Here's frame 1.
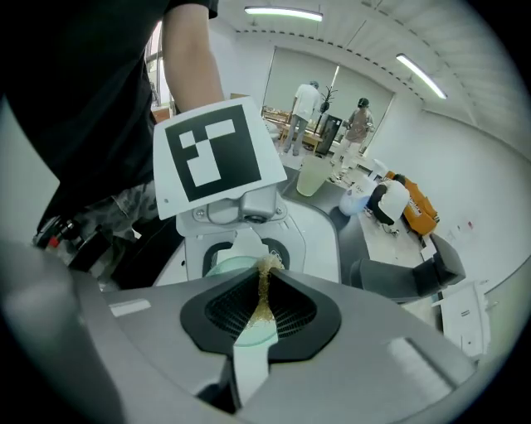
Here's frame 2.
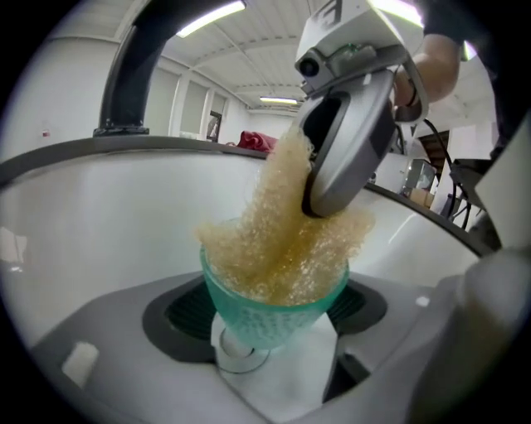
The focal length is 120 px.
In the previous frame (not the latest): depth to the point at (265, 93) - 2.834 m.
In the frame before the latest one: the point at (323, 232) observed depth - 0.295 m.
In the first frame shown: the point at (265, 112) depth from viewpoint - 3.081 m.
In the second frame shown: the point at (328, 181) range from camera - 0.076 m.
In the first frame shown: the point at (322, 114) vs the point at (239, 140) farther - The point at (322, 114).
